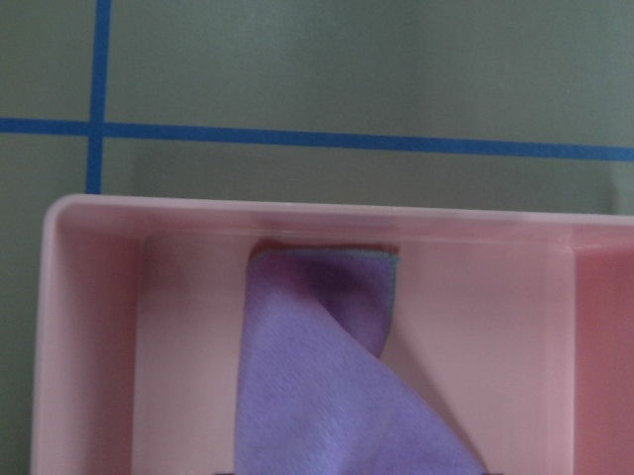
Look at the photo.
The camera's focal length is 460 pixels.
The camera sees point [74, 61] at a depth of 31.5cm.
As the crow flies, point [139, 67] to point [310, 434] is 26.4cm.
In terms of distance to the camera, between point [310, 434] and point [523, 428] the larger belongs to point [523, 428].
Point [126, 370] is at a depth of 29.6cm.
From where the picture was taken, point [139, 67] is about 31.7cm away.
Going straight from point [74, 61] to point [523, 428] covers 40.2cm.
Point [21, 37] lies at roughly 31.4cm from the camera.
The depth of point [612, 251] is 29.0cm.
